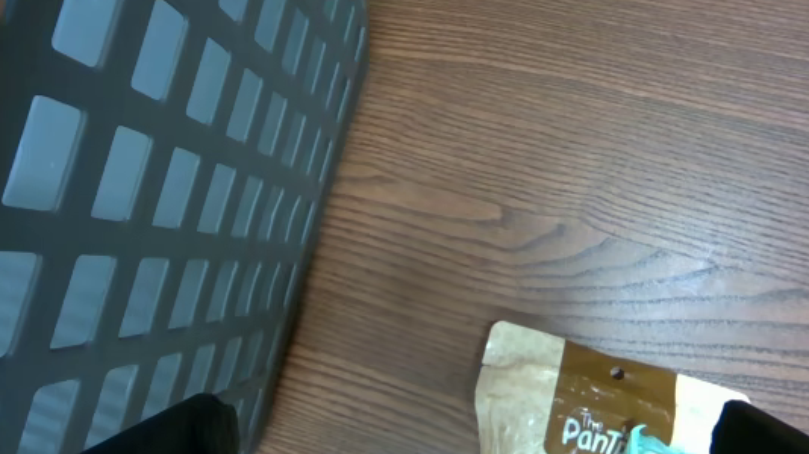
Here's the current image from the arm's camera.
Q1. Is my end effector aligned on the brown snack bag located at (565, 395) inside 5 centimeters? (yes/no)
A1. no

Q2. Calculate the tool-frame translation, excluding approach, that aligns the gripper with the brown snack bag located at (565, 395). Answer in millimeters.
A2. You'd move 54 millimeters right and 118 millimeters down.

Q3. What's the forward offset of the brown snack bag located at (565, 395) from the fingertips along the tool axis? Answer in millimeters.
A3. Still 138 millimeters.

